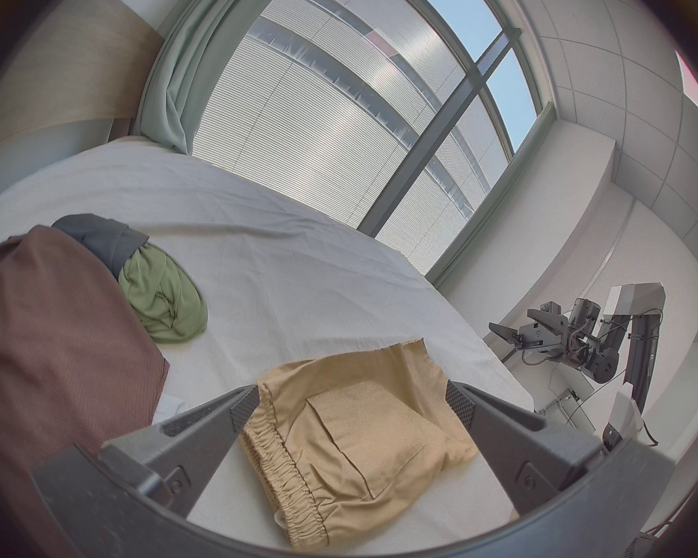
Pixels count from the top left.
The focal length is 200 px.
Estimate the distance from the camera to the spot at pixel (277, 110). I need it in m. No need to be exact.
0.8
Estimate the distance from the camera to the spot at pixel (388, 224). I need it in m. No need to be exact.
1.6
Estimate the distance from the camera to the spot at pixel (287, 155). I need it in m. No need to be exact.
1.0
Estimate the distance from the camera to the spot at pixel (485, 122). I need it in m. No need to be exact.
1.3
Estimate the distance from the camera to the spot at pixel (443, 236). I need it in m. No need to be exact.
1.8
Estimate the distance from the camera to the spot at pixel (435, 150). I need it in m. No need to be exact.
1.2
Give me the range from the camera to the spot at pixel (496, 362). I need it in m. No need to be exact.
0.8
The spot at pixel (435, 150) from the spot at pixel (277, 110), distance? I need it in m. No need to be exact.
1.1
